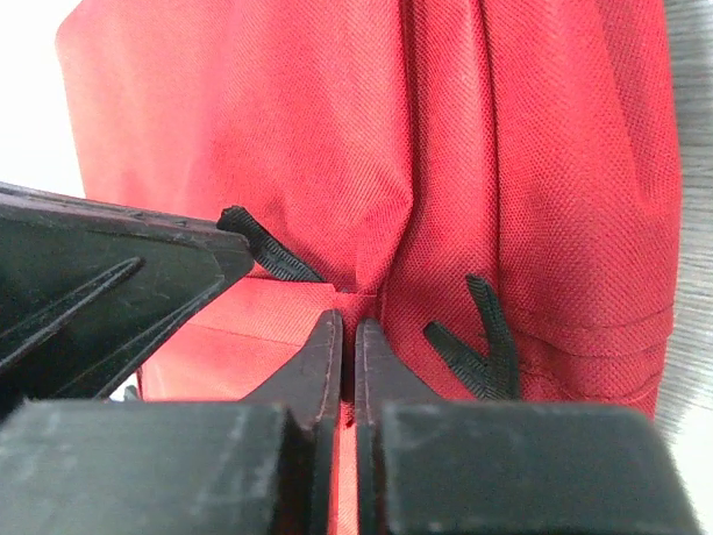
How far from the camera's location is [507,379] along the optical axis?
0.12 m

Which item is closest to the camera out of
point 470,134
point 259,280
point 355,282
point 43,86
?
point 470,134

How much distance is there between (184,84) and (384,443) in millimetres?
201

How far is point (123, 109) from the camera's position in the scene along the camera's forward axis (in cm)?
23.1

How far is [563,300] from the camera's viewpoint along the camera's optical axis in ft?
0.36

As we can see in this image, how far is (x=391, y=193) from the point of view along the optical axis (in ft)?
0.43

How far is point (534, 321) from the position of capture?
0.392 feet

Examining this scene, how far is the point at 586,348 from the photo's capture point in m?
0.11

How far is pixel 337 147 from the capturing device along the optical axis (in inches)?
5.64

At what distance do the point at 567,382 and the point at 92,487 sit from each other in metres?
0.11

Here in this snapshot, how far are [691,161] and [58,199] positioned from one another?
0.644ft

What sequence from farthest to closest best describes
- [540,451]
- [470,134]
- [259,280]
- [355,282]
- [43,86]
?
[43,86] > [259,280] > [355,282] > [470,134] > [540,451]

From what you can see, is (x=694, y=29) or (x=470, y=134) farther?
(x=694, y=29)

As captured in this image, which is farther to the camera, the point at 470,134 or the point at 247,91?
the point at 247,91

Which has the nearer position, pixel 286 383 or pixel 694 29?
pixel 286 383

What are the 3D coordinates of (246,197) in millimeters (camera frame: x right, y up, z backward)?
(-42, 27, -174)

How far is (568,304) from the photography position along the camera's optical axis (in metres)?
0.11

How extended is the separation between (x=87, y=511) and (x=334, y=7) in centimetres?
14.0

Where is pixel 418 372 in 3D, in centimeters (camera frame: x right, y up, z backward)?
(1.9, -3.3, -14.3)

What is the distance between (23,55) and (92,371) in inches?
24.84

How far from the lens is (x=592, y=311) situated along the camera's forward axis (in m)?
0.11

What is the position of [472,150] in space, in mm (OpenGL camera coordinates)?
(31, 31, -122)

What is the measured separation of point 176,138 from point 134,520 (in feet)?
0.67
